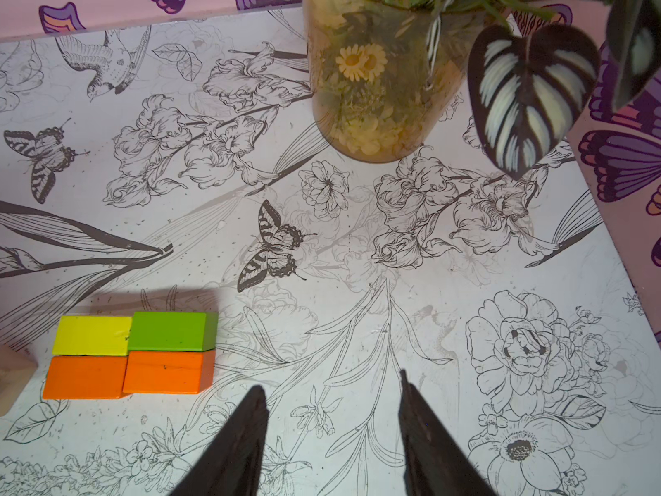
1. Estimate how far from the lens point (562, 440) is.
I'd estimate 253 mm.
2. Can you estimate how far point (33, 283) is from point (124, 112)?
I get 190 mm.
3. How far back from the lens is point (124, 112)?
317 mm from the camera.
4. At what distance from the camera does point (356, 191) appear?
Close to 304 mm.
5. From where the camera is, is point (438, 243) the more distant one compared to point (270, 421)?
Yep.
